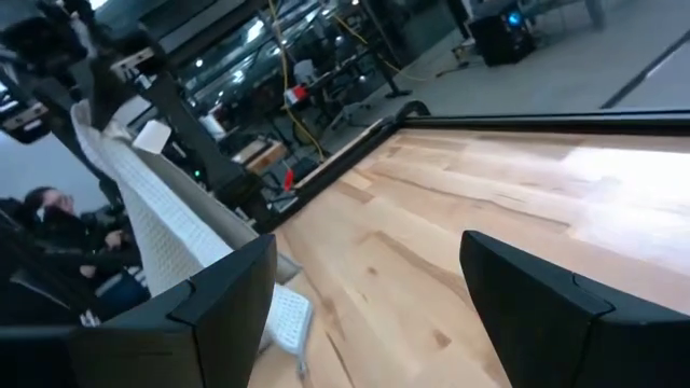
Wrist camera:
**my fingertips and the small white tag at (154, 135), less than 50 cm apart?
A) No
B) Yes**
B

